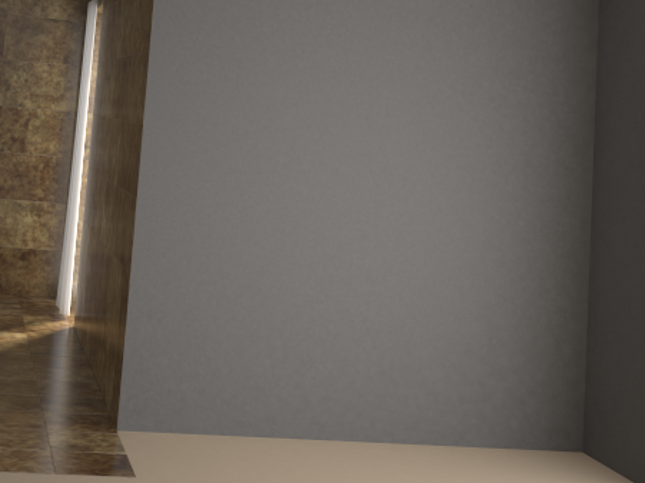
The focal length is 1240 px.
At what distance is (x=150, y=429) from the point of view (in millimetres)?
6144

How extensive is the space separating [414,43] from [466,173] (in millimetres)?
701

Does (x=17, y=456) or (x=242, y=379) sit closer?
(x=17, y=456)

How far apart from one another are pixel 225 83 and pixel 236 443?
1.67m

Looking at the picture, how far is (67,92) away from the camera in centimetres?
959

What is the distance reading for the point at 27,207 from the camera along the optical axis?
961 cm

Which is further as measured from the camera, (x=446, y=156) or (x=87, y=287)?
(x=87, y=287)

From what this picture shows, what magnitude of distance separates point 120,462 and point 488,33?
108 inches

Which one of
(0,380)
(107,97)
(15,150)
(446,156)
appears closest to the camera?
(446,156)

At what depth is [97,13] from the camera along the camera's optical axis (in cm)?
933

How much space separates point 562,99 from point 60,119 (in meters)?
4.47

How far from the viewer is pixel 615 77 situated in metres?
6.39

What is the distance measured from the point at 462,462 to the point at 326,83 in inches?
73.1

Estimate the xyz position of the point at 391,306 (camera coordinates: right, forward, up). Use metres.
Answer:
(0.33, 6.41, -0.30)

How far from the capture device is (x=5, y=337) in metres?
7.97

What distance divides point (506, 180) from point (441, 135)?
1.35 ft

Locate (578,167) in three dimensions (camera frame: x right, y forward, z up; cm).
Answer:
(130, 660, 39)

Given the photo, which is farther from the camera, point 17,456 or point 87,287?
point 87,287

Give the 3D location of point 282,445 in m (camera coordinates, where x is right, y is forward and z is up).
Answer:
(-0.20, 6.20, -0.92)

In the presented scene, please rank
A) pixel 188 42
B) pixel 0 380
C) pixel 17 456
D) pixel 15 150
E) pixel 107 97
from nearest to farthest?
pixel 17 456
pixel 188 42
pixel 0 380
pixel 107 97
pixel 15 150

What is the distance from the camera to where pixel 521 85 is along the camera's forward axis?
6474 millimetres

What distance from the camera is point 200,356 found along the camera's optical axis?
617cm

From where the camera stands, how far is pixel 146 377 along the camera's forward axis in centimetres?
611
